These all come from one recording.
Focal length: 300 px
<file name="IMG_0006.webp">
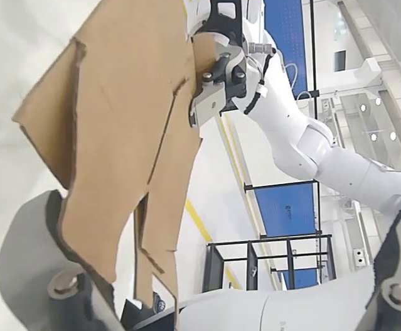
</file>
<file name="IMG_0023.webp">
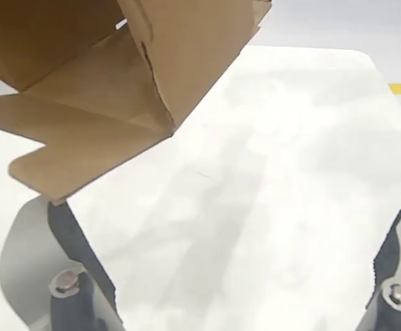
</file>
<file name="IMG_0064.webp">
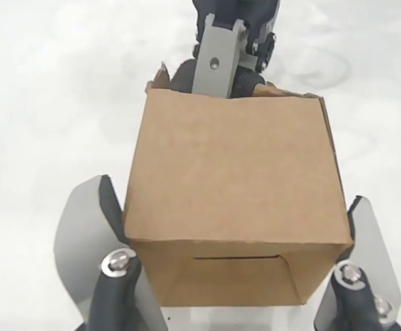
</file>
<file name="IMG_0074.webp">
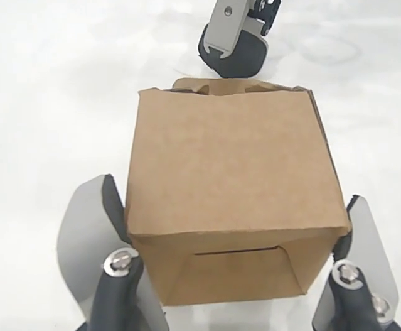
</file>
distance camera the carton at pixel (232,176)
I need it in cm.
11.5 centimetres
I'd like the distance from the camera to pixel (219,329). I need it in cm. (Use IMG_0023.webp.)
23.3 centimetres
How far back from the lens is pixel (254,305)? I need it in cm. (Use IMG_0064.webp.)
15.1 centimetres
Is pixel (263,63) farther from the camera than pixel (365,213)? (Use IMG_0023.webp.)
yes
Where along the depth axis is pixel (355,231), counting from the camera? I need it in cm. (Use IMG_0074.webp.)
10.0 centimetres
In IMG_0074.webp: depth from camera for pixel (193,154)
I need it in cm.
12.4 centimetres
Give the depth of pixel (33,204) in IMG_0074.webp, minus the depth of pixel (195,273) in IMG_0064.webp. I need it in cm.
9.1 centimetres
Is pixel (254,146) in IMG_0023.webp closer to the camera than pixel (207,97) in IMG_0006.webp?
no
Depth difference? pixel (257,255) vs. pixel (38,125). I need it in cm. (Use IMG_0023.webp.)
15.7 centimetres
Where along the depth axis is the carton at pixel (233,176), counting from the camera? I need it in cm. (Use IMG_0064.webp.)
11.0 centimetres
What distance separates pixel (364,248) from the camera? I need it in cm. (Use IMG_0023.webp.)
27.6 centimetres
